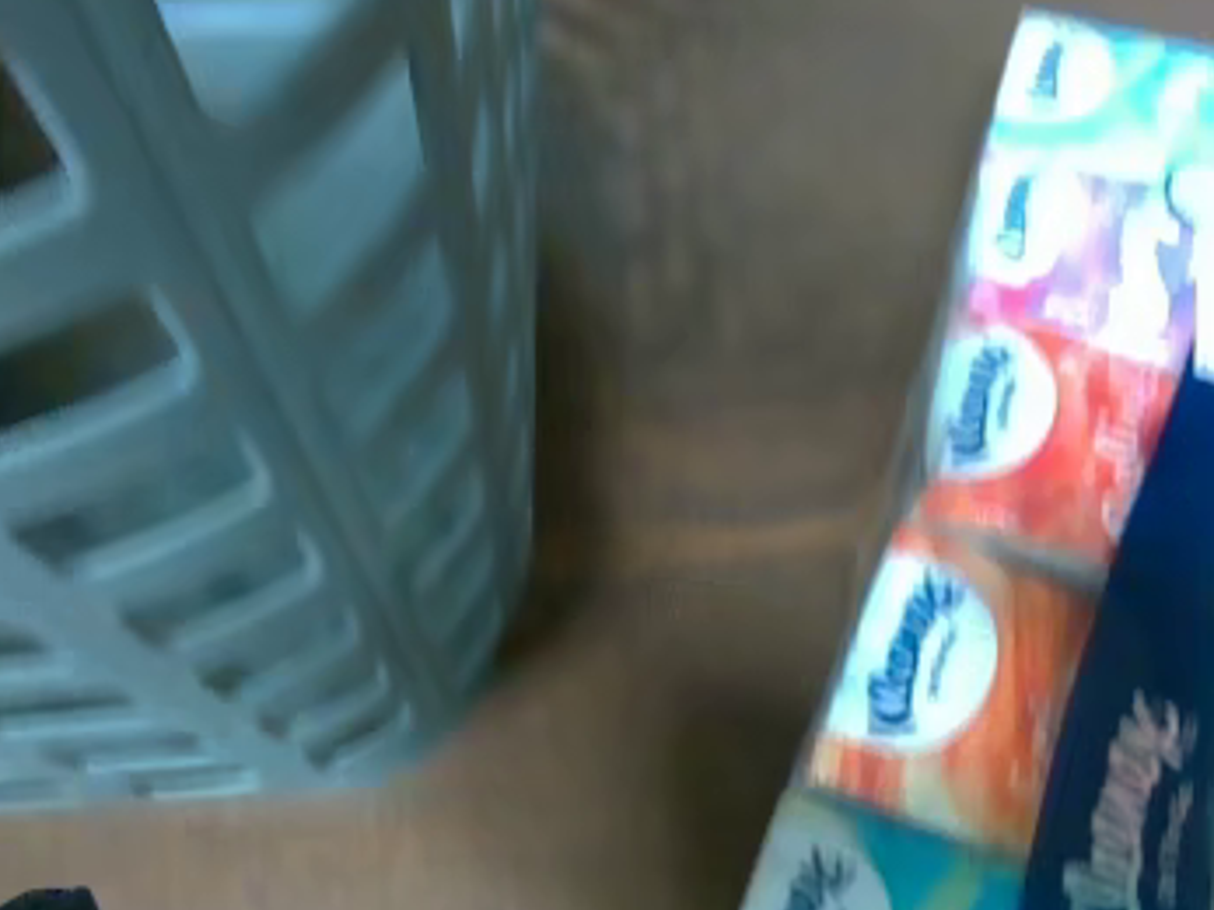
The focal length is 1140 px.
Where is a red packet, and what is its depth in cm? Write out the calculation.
Pixel: (1044, 425)
Edge pixels: (933, 410), (1142, 468)
Size in the image = √((1142 − 933)² + (468 − 410)²) = 217 px
Real size ≈ 4.0 cm
Depth = focal length × real size ÷ size in the image = 1140 × 4.0 ÷ 217 = 21.0 cm
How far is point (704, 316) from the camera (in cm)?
30.7
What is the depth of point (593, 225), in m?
0.32
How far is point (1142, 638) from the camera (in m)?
0.20
